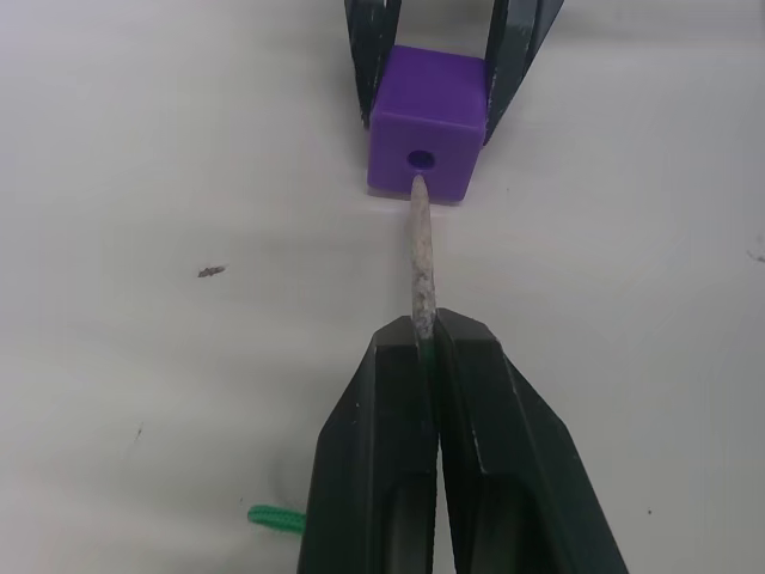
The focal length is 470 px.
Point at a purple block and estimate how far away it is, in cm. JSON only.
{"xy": [428, 113], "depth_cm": 12.2}
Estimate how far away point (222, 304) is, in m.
0.127
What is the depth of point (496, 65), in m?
0.125
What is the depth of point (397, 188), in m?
0.138
